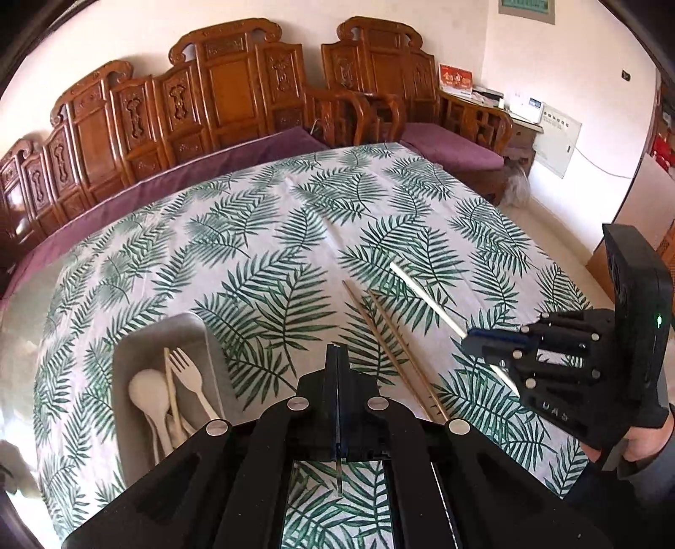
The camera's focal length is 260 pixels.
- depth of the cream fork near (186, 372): 0.227m.
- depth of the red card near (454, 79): 1.107m.
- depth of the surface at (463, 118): 1.065m.
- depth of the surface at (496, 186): 1.025m.
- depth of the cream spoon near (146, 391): 0.195m.
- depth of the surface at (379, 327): 0.281m.
